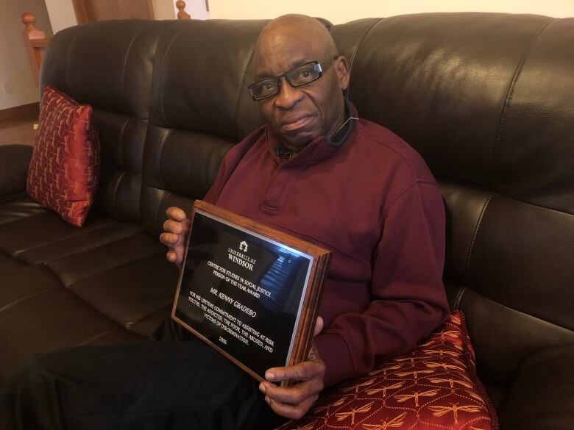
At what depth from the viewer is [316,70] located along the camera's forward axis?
36.1 inches

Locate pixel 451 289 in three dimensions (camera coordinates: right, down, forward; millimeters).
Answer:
(370, 167, 994)

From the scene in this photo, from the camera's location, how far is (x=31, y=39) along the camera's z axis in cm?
280

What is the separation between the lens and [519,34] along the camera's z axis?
0.86 m

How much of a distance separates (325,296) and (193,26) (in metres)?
1.08

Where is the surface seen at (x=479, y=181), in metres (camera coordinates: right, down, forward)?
(0.40, -0.07, 0.93)

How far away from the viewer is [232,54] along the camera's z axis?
4.37 ft

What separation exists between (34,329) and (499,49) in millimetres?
1292

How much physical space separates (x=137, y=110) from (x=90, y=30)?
1.51ft

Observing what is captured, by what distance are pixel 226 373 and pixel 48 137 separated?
1.36 metres

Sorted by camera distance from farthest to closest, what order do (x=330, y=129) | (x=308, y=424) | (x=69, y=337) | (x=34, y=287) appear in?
1. (x=34, y=287)
2. (x=69, y=337)
3. (x=330, y=129)
4. (x=308, y=424)

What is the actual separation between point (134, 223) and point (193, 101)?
2.05 feet

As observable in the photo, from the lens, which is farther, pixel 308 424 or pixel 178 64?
pixel 178 64

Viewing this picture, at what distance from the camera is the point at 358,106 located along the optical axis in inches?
42.2

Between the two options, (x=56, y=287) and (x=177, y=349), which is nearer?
(x=177, y=349)

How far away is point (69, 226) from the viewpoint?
1739 millimetres

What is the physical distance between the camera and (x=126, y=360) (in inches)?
32.0

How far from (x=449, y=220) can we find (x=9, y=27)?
18.6ft

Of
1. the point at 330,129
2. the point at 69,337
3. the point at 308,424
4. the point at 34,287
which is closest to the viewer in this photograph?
the point at 308,424

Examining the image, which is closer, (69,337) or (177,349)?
(177,349)

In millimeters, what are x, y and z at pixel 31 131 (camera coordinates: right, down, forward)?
(-2714, -890, 4688)

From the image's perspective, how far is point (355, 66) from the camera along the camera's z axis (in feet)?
3.52

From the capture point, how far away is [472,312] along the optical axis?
3.13 ft
